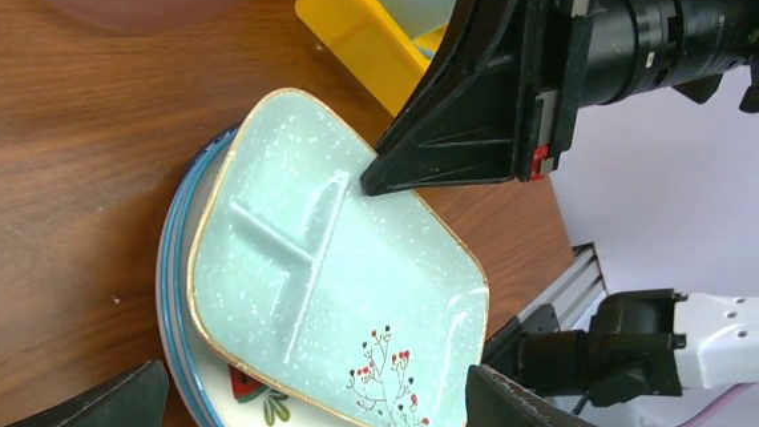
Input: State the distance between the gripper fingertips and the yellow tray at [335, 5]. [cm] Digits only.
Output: 30.5
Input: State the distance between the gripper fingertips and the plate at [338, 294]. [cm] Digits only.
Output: 13.5
